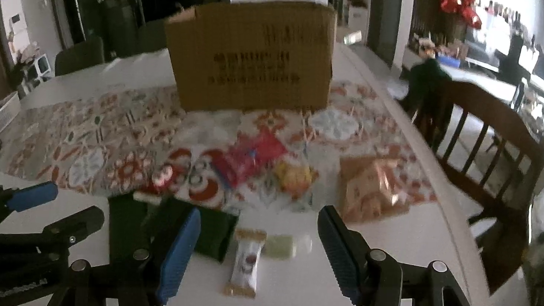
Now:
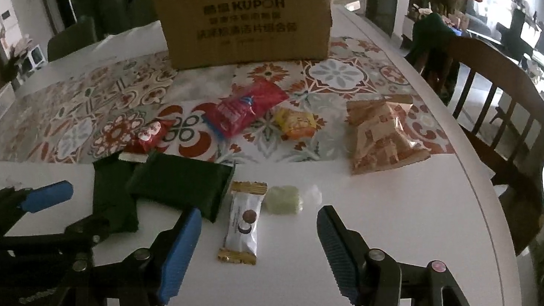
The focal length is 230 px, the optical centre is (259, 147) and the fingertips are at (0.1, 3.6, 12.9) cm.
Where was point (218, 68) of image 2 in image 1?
[224, 112]
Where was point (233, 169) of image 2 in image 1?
[238, 218]
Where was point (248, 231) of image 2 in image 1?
[249, 271]
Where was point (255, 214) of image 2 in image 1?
[256, 257]
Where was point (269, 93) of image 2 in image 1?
[271, 147]
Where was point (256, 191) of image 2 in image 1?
[257, 238]
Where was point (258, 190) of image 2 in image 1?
[259, 237]
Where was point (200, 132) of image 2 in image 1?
[207, 179]
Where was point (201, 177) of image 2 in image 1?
[209, 221]
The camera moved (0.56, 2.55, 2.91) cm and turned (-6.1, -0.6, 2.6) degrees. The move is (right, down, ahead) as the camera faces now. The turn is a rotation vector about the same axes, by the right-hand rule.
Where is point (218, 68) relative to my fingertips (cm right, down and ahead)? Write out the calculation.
Same point in image 1: (224, 112)
Lens distortion: too large to triangulate
Depth: about 31.6 cm
Right of the camera: about -6.0 cm
Down from the camera: about -11.5 cm
From the fingertips = (right, down, depth) - fingertips = (-6.0, -11.5, 31.6) - (0.1, 3.6, 12.9) = (-6.1, -15.1, 18.7) cm
Between the fingers? no
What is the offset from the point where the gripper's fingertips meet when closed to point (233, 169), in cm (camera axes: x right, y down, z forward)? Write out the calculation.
Same point in image 1: (238, 218)
Lens distortion: too large to triangulate
Depth: about 18.1 cm
Right of the camera = (x - centre x) * depth / focal length = (233 - 259) * 18.1 / 230 = -2.0 cm
Down from the camera = (y - centre y) * depth / focal length = (169 - 147) * 18.1 / 230 = 1.7 cm
From the fingertips = (right, down, depth) - fingertips = (-2.0, 1.7, 18.1) - (0.1, 3.6, 12.9) = (-2.1, -1.9, 5.2) cm
Between the fingers? no
